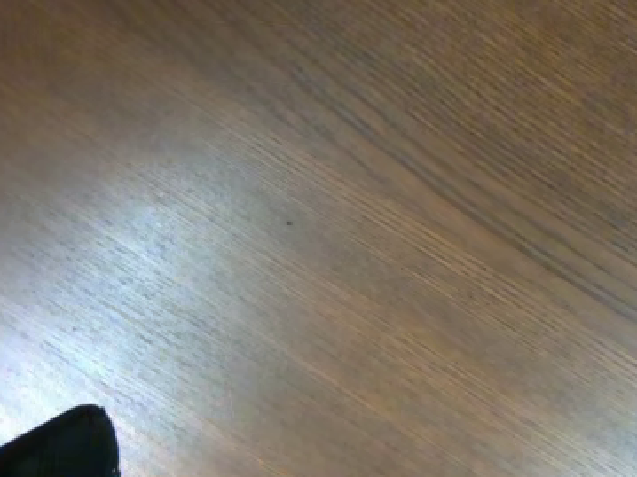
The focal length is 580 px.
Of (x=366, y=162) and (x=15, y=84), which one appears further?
(x=15, y=84)

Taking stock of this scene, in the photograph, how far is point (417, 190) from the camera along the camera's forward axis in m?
0.226

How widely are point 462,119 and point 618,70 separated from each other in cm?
5.6

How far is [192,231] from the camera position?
0.921 feet

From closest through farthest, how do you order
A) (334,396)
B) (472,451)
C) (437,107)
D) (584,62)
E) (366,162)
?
(584,62), (437,107), (366,162), (472,451), (334,396)

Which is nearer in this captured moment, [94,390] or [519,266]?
[519,266]

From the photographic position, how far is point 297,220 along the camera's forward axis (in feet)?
0.836

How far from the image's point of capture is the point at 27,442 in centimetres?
8.4

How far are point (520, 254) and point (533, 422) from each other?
0.079m

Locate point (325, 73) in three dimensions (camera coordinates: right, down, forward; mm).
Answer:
(3, -64, 226)

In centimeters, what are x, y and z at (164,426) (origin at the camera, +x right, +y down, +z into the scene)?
(-8.5, 10.5, 34.0)

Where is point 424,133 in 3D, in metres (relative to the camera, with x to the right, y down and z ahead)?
(0.041, -0.040, 0.217)

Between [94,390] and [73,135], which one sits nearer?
[73,135]

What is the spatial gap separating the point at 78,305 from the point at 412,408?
189 millimetres

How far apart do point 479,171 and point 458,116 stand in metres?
0.022

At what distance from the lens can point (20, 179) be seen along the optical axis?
316mm

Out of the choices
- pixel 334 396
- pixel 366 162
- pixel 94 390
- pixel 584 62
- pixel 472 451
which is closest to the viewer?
pixel 584 62

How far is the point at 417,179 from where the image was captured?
0.737 ft

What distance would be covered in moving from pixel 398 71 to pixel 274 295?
0.119 meters

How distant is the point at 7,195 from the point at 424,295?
0.739ft

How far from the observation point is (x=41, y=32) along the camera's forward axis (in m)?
0.277

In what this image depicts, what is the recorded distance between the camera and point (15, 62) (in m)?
0.290

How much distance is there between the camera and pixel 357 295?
0.837ft
